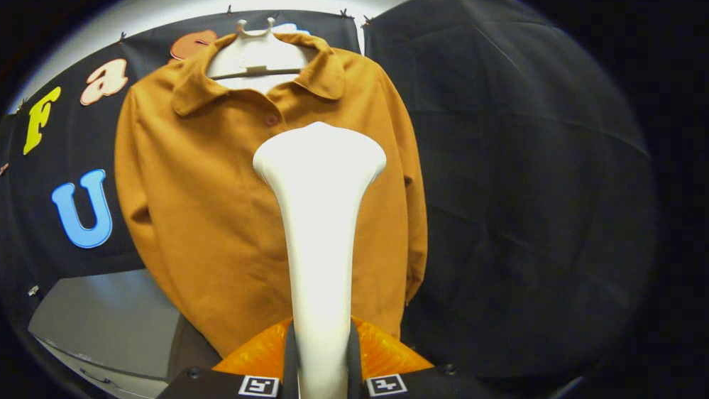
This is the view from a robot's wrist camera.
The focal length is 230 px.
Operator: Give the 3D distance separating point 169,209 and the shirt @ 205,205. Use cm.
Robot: It's about 4.9 cm.
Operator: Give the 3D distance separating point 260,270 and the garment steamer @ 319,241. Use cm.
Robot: It's about 20.3 cm.
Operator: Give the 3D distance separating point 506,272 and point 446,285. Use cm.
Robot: It's about 26.4 cm.
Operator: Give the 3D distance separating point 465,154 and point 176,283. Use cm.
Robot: It's about 80.3 cm.
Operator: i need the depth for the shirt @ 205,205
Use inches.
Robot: The depth is 9.2 in.
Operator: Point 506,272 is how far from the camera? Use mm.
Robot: That's 563 mm.
